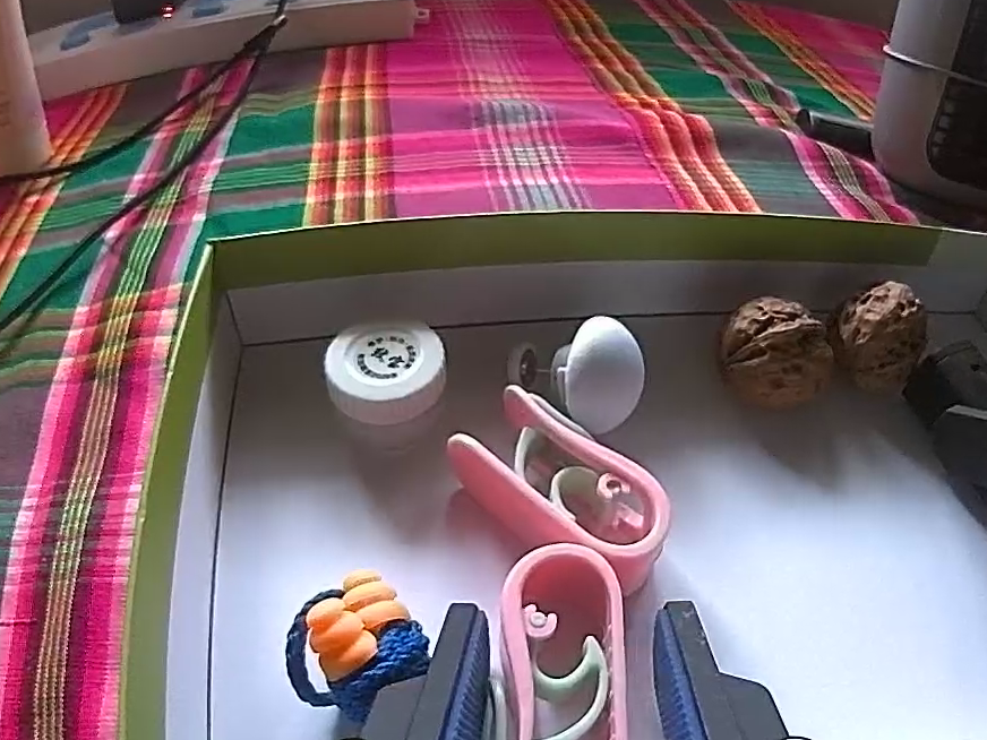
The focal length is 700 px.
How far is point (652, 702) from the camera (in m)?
0.127
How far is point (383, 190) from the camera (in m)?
0.217
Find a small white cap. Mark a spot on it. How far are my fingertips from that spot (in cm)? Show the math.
Where the fingertips would meet: pixel (568, 628), depth ≈ 13.1 cm
Small white cap: pixel (384, 375), depth ≈ 14.3 cm
Forward = object depth − fingertip depth = 14.3 − 13.1 = 1.2 cm
Right of the fingertips ≈ -3.9 cm
Down from the fingertips ≈ -5.0 cm
Straight-line distance = √(forward² + right² + down²) = √(1.2² + (-3.9)² + (-5.0)²) = 6.5 cm
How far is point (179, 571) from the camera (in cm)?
11.1
